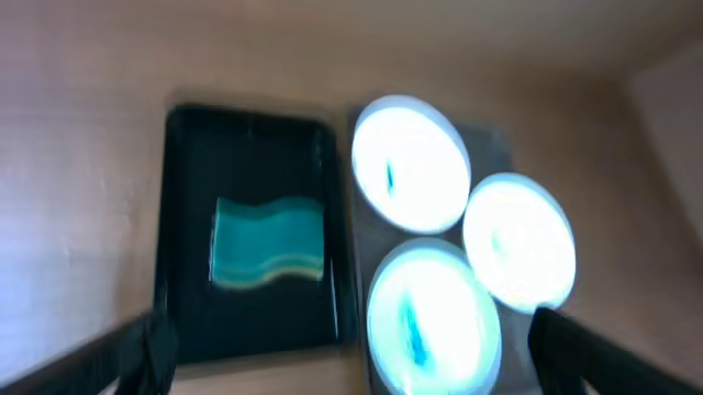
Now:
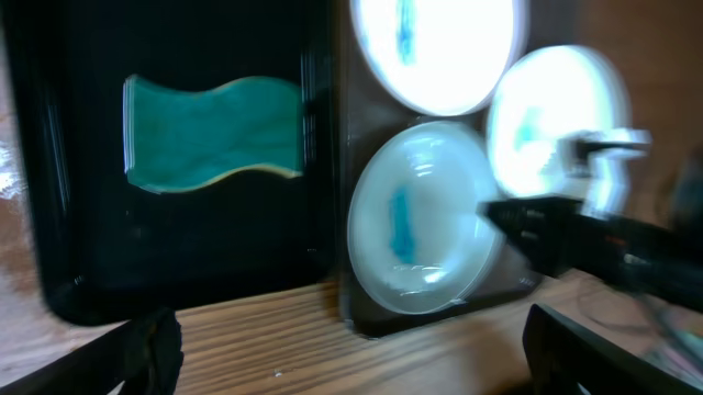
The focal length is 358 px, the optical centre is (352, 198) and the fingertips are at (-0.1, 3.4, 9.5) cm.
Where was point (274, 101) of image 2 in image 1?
[304, 213]
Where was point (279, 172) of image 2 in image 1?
[309, 273]
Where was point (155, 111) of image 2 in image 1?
[231, 222]
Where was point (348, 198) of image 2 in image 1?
[365, 303]
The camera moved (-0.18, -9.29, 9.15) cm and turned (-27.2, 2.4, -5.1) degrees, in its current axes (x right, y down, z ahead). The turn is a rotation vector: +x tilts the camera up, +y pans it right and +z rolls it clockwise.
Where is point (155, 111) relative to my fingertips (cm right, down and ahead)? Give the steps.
Same point in image 1: (231, 222)
Lens distortion: small
Without the rotation = (231, 222) rotated by (27.2, -2.4, 5.1) degrees = (208, 29)
Disparity in y = 29 - 111 = -82 px
Pixels from centre = 29 - 198 = -169 px
Depth = (focal length * move down - pixels from centre * move ahead) / disparity = (358 * (-9.29) - (-169) * 9.15) / (-82) = (-3325.82 - (-1546.35)) / (-82) = -1779.47 / (-82) = 21.7 cm
Right of the camera: about -12.1 cm
Down from the camera: about -5.3 cm
Offset = (right, down, depth) - fingertips = (-12.1, -5.3, 21.7) - (-0.1, 3.4, 9.5) = (-12.0, -8.7, 12.2) cm
Between the fingers? no
